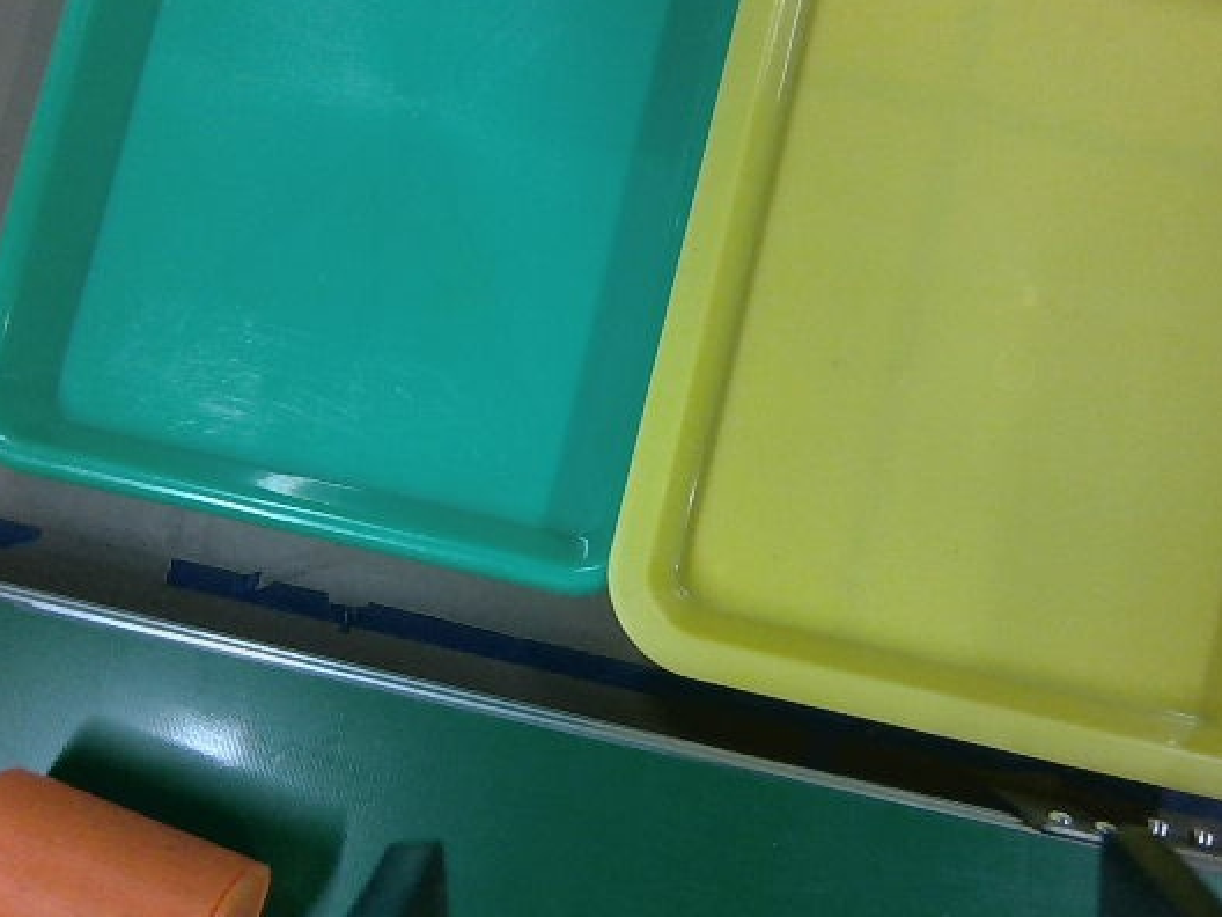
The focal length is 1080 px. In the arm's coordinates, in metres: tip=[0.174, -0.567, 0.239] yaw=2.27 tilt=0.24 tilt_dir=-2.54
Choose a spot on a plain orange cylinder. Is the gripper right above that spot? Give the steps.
Plain orange cylinder: at (82, 888)
Where the gripper would land: (707, 715)
Error right in the image ~ -0.180 m
Error up in the image ~ -0.035 m
Image right, in the arm's axes = (cos(yaw), sin(yaw)) = (cos(2.27), sin(2.27)) = (-0.644, 0.765)
Image up, in the arm's axes = (-sin(yaw), cos(yaw)) = (-0.765, -0.644)
Move = error right * image right + error up * image up = -0.180 * (-0.644, 0.765) + (-0.035) * (-0.765, -0.644) = (0.143, -0.115) m
Target = tip + move = (0.174, -0.567) + (0.143, -0.115) = (0.317, -0.682) m
Length of the move = sqrt(0.143**2 + (-0.115)**2) = 0.184 m
Lined up (within 0.02 m)? 0.184 >= 0.02, so no
